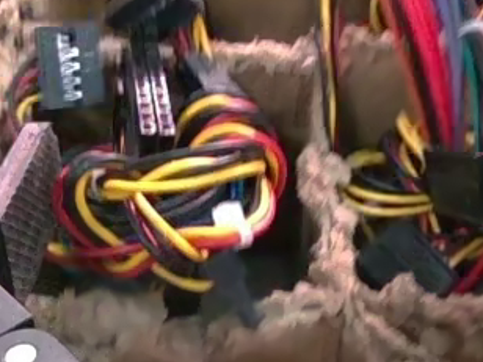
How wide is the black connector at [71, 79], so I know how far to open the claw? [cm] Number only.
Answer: 1.6
